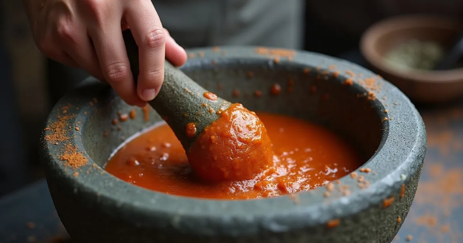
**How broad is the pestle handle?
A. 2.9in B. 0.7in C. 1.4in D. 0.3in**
C. 1.4in

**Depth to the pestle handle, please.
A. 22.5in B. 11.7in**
A. 22.5in

